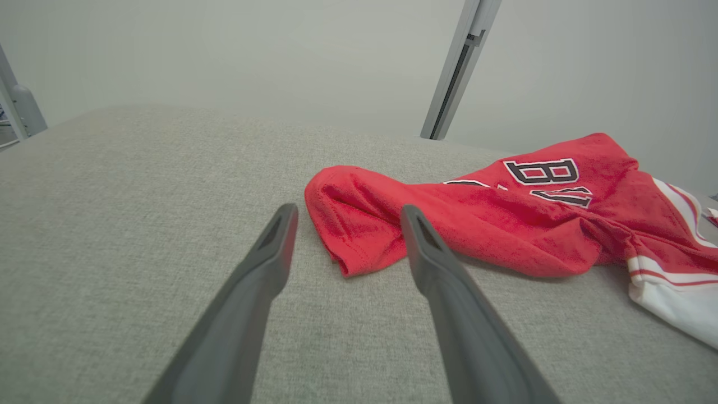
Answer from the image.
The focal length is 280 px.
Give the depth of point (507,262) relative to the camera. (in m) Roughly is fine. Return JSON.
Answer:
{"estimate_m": 0.20}
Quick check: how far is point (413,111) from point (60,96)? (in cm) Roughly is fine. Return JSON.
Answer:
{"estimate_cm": 86}
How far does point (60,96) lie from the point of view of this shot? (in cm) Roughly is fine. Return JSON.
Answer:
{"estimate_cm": 63}
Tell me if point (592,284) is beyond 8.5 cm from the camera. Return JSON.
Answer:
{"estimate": true}
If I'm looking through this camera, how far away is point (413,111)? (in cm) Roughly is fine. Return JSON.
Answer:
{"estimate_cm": 68}
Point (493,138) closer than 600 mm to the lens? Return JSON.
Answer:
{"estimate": false}
